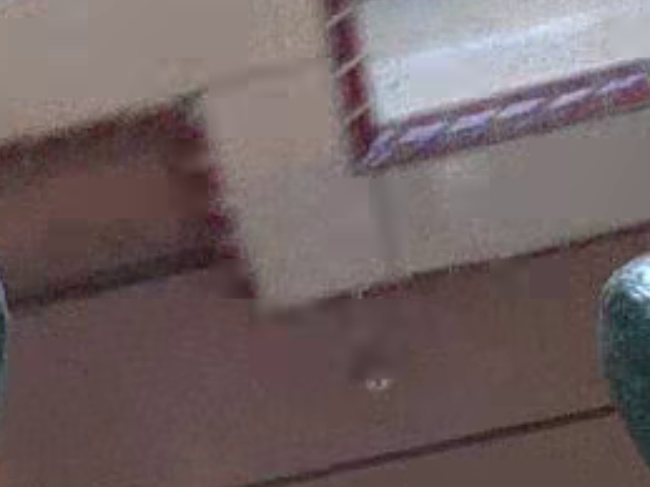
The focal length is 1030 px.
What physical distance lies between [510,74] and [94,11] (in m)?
0.158

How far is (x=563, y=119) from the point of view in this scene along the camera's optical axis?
38.6 cm

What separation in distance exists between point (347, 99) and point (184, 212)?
0.105 meters

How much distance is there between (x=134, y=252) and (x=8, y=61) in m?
0.125

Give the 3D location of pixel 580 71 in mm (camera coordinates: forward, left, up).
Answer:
(388, -95, 64)

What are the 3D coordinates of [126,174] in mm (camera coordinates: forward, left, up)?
(420, 83, 29)

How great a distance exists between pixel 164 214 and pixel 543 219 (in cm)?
15.9

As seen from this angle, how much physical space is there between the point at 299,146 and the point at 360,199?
35 mm

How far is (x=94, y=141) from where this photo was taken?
396 millimetres

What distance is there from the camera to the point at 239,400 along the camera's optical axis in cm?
53.0

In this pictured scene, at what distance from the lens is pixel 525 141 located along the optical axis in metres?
0.390

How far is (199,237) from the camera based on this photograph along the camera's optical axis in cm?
44.9

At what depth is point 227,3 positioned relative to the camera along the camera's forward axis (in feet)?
1.121

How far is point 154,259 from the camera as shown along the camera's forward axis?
45.6 centimetres

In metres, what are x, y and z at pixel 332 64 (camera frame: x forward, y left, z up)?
(0.360, -0.002, 0.063)

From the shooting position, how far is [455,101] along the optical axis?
38.5 centimetres

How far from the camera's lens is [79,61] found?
0.351 m
